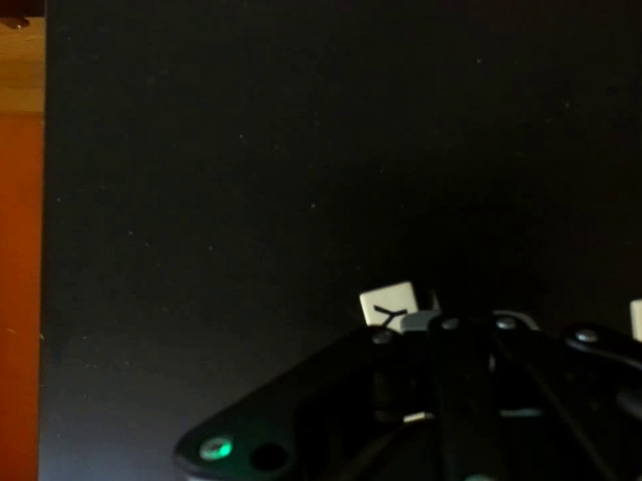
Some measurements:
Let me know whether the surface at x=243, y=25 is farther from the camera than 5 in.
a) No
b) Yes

b)

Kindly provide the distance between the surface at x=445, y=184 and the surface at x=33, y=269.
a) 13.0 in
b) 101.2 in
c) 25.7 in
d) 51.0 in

c)

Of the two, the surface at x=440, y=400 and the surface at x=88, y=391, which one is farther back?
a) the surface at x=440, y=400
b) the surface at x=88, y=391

b)

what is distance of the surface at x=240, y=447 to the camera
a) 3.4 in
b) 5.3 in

a)

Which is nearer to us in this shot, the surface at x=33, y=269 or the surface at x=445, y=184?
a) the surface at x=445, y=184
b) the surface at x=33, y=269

a)

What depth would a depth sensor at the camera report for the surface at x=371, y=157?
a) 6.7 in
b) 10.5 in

a)

